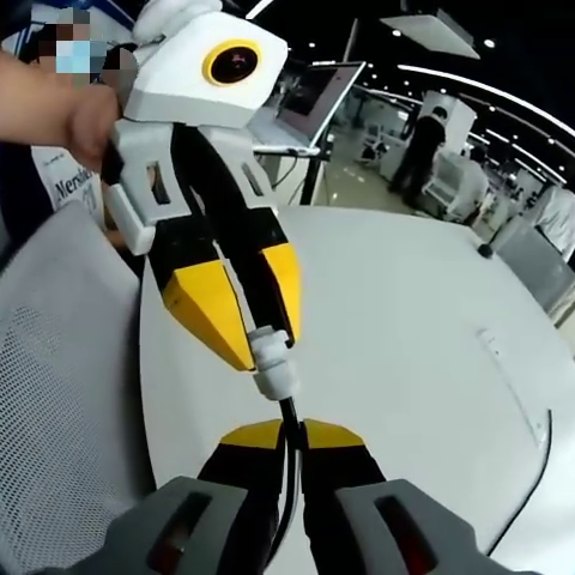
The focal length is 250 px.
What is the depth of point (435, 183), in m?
2.200
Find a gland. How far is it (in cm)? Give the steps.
Position in the image: (274, 365)
Endpoints: (264, 326), (279, 400)
Span in pixels = √((279 − 264)² + (400 − 326)²) = 76 px
Actual span ≈ 3.3 cm
Depth = focal length × actual span / span in pixels = 250 × 3.3 / 76 = 10.9 cm
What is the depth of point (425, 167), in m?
2.575
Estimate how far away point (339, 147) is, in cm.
411.2
